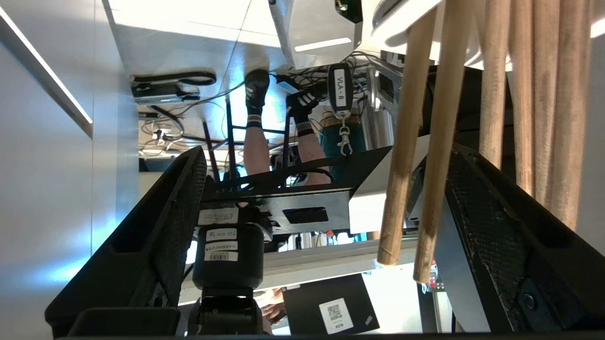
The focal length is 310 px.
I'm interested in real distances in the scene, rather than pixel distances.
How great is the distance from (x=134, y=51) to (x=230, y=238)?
3.013 ft

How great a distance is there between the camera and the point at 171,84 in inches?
48.19

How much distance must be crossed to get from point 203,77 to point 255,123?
0.910 ft

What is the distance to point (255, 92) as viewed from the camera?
4.111 feet

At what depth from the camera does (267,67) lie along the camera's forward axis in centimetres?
116.8

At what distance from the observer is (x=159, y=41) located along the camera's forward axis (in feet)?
3.131

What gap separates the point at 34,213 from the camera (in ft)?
1.219

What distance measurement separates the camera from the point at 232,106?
147.7 centimetres

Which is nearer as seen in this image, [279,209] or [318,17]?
[279,209]

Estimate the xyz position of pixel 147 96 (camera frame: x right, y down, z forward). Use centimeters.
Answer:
(-62.6, -31.4, 124.3)

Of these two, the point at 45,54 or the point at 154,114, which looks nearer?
the point at 45,54

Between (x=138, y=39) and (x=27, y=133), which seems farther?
(x=138, y=39)

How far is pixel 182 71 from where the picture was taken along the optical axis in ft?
3.757

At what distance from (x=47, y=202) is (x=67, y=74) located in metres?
0.219

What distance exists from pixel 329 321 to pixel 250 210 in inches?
29.48

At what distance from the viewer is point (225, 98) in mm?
1392

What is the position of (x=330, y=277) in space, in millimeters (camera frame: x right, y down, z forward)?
(97, 355, 1051)

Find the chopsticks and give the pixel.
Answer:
(407, 141)
